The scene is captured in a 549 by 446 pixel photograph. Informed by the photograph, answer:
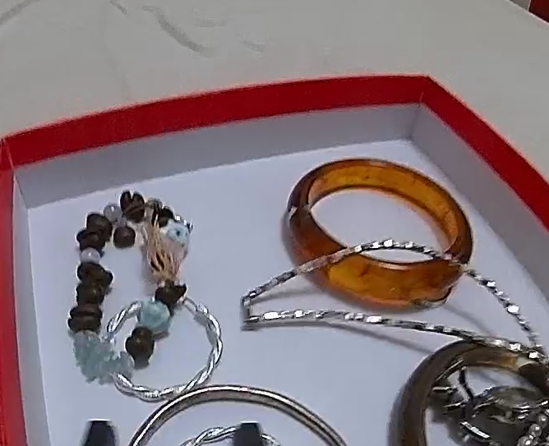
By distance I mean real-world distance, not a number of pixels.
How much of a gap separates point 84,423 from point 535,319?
0.557 ft

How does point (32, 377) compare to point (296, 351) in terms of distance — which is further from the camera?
point (296, 351)

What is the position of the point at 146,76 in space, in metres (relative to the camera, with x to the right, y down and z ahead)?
(-0.075, -0.092, 0.296)

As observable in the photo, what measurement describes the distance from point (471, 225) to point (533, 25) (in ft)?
1.669

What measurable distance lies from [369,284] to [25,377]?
0.385 feet

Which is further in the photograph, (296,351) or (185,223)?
(185,223)

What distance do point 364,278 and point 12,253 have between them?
0.121 metres

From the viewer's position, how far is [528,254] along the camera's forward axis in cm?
20.1

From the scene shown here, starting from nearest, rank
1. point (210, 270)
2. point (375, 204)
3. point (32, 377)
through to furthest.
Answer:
point (32, 377)
point (210, 270)
point (375, 204)

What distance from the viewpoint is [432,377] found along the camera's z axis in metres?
0.150

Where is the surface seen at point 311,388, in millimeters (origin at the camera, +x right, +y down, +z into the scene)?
(12, 50, 149)

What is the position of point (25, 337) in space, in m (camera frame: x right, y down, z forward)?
(-0.075, 0.034, 0.137)

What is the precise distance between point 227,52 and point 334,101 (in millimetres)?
133

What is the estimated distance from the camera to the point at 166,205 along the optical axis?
20.2 cm

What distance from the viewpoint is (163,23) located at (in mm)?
371

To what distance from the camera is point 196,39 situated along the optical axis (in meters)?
0.348

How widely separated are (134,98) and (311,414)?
204 mm

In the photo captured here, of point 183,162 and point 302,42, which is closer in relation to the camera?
point 183,162

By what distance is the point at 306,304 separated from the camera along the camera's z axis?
0.173 m

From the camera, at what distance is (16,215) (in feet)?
0.559

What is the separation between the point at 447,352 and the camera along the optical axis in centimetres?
15.6

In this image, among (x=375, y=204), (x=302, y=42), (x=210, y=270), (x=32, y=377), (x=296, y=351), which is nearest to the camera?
(x=32, y=377)

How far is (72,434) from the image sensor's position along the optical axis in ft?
0.419
